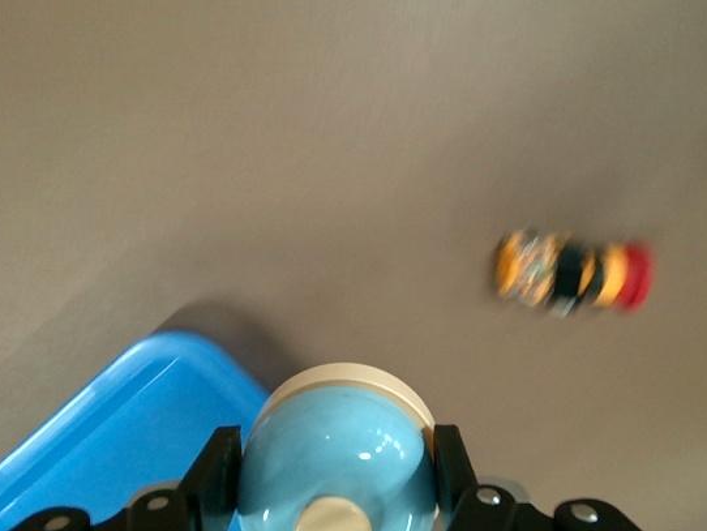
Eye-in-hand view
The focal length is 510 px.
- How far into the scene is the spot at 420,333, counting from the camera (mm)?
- 305 mm
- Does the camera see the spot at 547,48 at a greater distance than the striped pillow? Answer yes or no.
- I can't spot any striped pillow.
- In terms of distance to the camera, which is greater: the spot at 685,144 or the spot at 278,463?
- the spot at 685,144
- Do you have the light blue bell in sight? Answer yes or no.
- yes
